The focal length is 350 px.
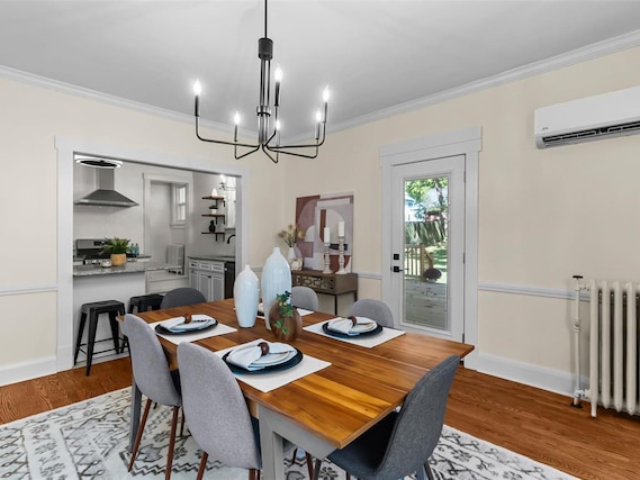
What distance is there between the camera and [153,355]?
5.16 feet

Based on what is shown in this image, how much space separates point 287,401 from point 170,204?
6550 millimetres

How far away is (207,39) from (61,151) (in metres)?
1.81

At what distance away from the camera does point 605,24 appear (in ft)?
7.27

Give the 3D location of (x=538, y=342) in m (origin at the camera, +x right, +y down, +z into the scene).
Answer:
(1.74, 0.82, 2.79)

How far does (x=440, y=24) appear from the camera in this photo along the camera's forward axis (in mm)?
2190

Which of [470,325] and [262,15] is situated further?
[470,325]

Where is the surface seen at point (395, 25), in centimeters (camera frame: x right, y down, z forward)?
(48, -136, 220)

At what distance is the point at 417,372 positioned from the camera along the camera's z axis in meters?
1.34

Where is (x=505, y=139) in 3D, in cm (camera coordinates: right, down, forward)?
(156, -84, 294)

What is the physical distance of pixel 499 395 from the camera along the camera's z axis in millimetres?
2660

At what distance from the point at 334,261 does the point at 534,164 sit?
2246 mm

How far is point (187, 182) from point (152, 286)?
2813 millimetres

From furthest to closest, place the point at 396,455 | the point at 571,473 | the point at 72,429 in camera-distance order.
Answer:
the point at 72,429 → the point at 571,473 → the point at 396,455

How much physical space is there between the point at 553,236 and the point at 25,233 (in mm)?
4317

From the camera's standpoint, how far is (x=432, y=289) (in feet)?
11.2

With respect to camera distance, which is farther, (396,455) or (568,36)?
(568,36)

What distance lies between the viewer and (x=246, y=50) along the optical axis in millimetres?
2467

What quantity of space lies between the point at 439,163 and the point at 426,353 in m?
2.29

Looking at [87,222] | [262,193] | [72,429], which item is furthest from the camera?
[87,222]

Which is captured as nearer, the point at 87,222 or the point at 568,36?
the point at 568,36

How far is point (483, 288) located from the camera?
3076 mm

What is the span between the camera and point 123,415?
7.72ft
